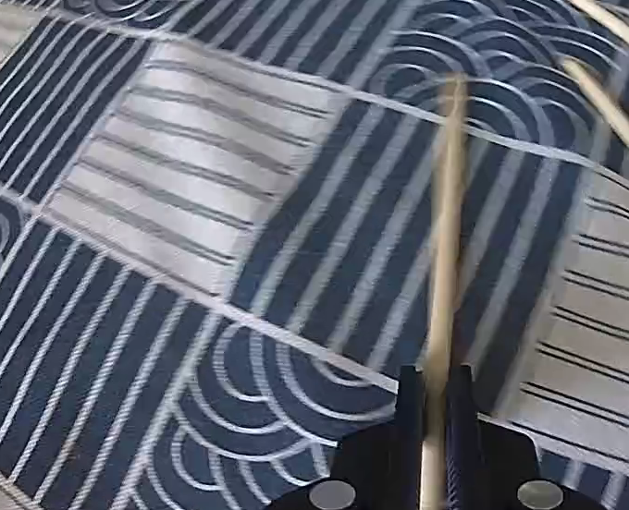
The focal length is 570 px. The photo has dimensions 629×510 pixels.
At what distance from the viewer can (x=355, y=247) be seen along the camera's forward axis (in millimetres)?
145

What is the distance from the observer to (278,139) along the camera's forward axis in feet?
0.535

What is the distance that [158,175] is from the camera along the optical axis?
0.166m

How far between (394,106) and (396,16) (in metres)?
0.039

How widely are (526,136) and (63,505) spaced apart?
0.162 meters

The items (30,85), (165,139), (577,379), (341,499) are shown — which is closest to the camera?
(341,499)

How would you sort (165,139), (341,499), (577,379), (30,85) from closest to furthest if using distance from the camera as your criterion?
(341,499), (577,379), (165,139), (30,85)

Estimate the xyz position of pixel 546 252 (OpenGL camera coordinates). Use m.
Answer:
(0.058, 0.000, -0.135)

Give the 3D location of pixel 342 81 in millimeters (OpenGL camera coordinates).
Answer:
(7, 52, -168)

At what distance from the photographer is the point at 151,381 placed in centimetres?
14.1

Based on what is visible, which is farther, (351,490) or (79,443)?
(79,443)

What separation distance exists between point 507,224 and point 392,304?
36 mm

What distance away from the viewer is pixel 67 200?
0.169 meters

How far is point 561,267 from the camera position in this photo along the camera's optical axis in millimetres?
133

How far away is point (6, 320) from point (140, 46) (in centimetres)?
10.4

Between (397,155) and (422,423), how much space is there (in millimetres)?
80

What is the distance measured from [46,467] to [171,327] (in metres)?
0.054

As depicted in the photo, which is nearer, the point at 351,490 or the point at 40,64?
the point at 351,490

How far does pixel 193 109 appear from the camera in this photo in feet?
0.568

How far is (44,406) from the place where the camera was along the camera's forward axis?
0.143 meters

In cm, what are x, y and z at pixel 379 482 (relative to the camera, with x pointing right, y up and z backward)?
(0.9, -3.5, -8.3)

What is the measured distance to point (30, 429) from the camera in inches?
5.55

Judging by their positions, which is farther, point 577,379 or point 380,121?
point 380,121
